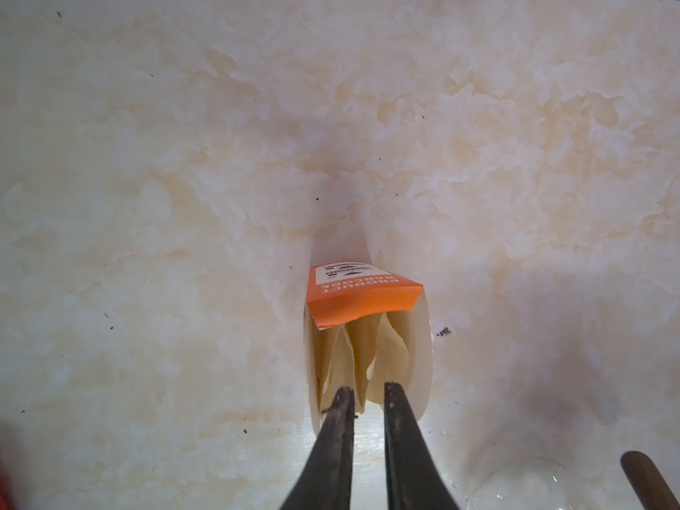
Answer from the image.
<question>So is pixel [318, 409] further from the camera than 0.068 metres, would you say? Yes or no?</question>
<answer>Yes.</answer>
